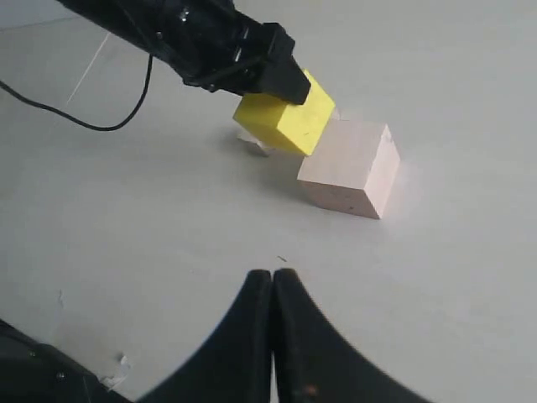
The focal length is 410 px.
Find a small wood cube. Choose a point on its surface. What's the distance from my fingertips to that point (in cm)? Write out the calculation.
Where the fingertips would meet: at (272, 301), depth: about 12.0 cm
Small wood cube: at (347, 176), depth: about 43.1 cm
Forward = object depth - fingertip depth = 43.1 - 12.0 = 31.1 cm
Right of the fingertips: about 8.2 cm
Down from the fingertips: about -4.3 cm
Distance = sqrt(forward^2 + right^2 + down^2) = sqrt(31.1^2 + 8.2^2 + (-4.3)^2) = 32.4 cm
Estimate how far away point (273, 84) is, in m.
0.347
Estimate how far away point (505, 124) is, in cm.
46.7
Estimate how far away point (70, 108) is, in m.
0.891
